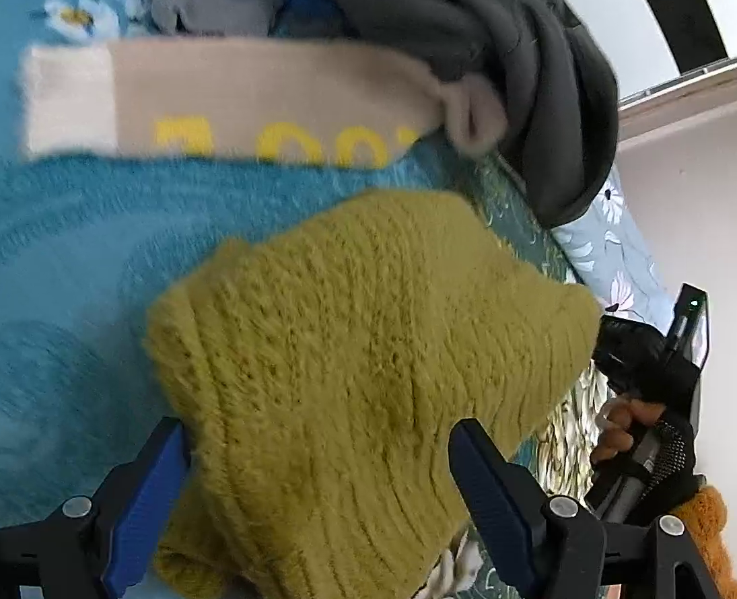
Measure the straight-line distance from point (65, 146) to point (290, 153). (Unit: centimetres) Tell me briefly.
Around 15.1cm.
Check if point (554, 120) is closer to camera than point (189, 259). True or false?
false
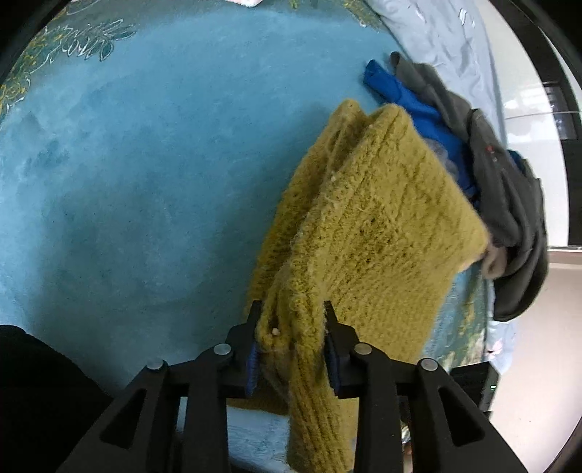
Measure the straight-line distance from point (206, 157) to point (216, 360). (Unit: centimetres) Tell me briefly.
Around 14.2cm.
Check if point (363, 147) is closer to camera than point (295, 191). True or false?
true
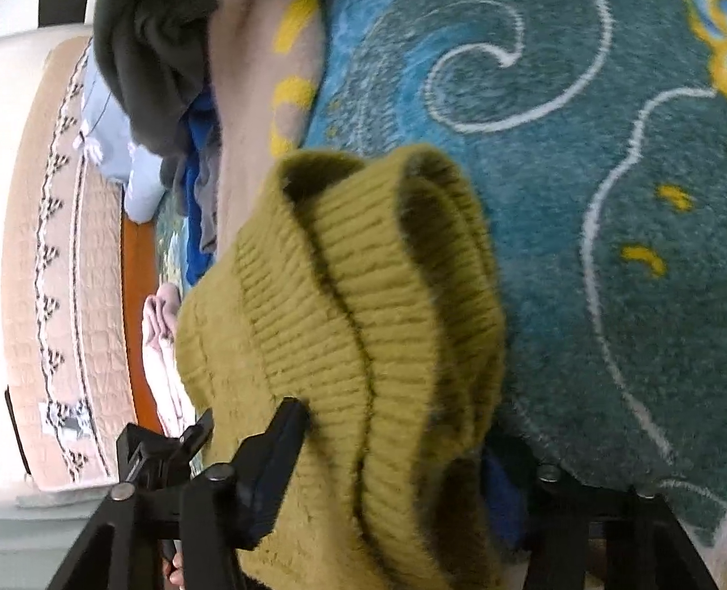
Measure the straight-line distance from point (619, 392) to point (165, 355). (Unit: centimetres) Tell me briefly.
Around 64.4cm.
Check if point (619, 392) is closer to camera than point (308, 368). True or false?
true
